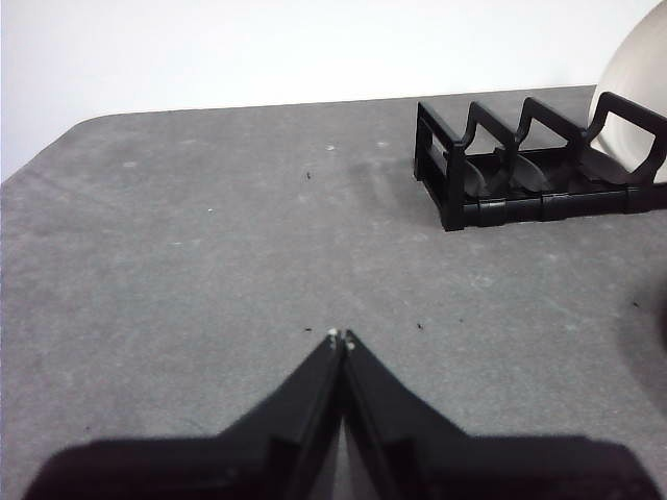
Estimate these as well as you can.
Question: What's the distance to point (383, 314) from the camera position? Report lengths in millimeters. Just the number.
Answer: 323

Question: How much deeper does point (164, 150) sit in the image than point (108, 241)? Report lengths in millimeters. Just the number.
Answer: 184

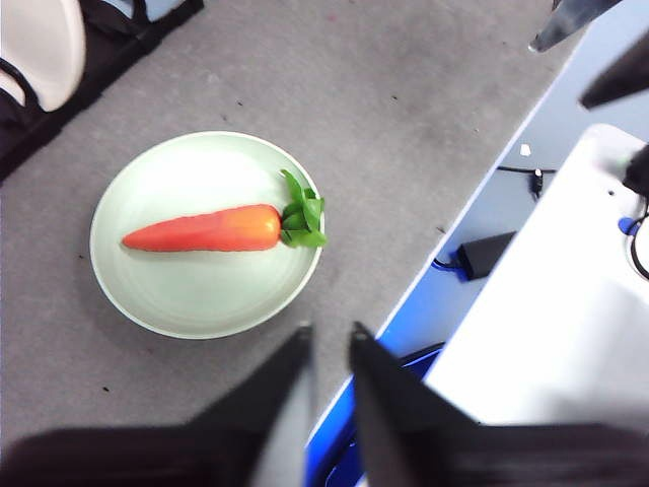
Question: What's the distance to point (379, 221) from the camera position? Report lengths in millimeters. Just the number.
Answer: 439

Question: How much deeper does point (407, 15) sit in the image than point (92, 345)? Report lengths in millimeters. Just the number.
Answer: 155

